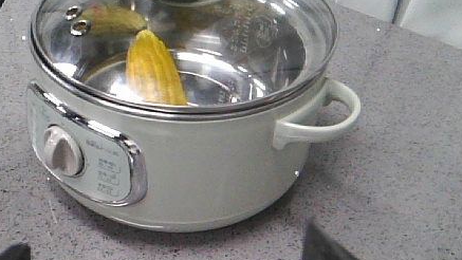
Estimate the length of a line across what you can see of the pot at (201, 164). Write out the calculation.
Physical span ≈ 23.9 cm
Edges: (27, 110), (343, 85)
Apparent span = √((343 − 27)² + (110 − 85)²) = 317 px
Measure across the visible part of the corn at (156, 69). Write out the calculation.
Physical span ≈ 4.5 cm
Edges: (127, 79), (174, 64)
Apparent span = √((174 − 127)² + (79 − 64)²) = 49 px
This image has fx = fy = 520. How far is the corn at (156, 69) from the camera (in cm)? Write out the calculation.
Distance from the camera = focal length × physical span ÷ apparent span = 520 × 4.5 ÷ 49 = 47.8 cm
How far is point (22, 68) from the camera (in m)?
0.606
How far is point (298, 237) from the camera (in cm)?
43.4
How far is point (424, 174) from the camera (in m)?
0.495
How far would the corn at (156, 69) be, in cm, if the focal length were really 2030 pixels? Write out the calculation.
Distance from the camera = focal length × physical span ÷ apparent span = 2030 × 4.5 ÷ 49 = 186.4 cm
